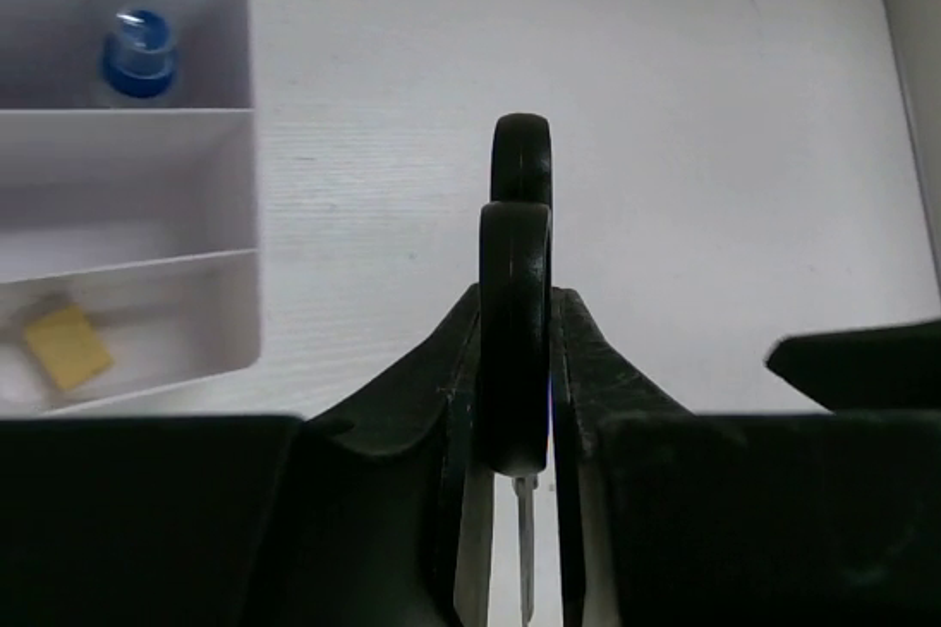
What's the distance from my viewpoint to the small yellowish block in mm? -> 284 mm
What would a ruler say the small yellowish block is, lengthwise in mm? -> 32 mm
